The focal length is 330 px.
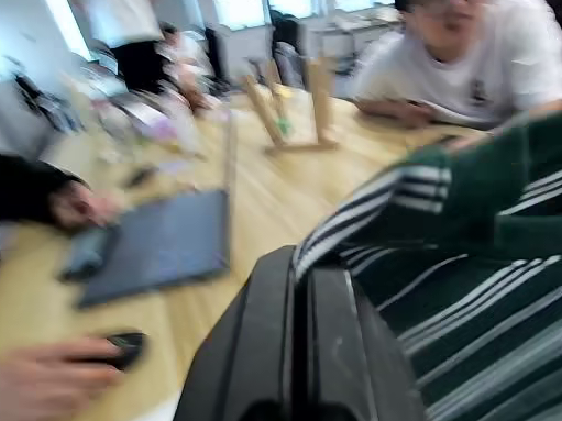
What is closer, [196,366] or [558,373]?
[196,366]

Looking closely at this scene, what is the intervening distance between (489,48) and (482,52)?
16 millimetres

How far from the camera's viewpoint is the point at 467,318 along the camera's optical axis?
0.116m

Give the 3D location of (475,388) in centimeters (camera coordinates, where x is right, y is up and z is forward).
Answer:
(7.3, -6.7, 12.2)

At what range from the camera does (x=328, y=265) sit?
0.250ft

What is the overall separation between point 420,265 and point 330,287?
5.0cm

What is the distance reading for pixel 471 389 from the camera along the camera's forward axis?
12.1cm

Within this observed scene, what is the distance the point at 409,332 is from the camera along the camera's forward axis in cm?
11.6

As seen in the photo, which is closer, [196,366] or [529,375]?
[196,366]

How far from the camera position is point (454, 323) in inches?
4.57

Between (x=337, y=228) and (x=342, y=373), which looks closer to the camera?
(x=342, y=373)

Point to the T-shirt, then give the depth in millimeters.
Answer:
(503,265), 110 millimeters

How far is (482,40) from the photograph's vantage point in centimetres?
79.2

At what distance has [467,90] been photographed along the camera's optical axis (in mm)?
845

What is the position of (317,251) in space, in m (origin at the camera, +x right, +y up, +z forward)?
(0.009, -0.010, 0.081)

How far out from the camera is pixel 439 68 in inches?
33.88

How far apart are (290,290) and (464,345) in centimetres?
8.6

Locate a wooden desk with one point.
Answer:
(245, 231)
